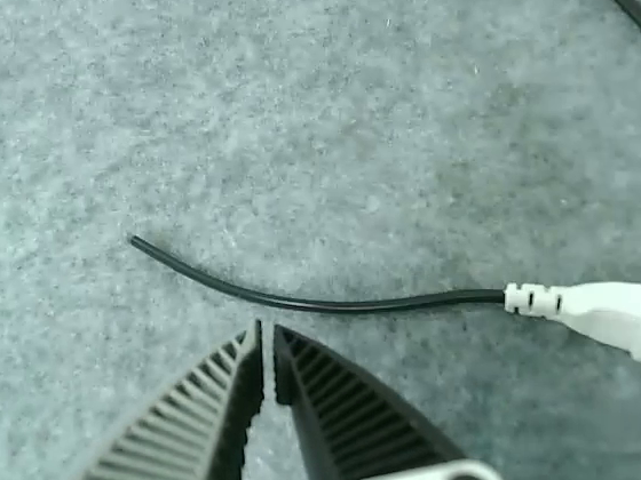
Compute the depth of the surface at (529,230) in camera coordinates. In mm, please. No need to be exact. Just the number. 162
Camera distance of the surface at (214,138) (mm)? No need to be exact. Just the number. 199
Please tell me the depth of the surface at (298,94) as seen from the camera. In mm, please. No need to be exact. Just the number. 199
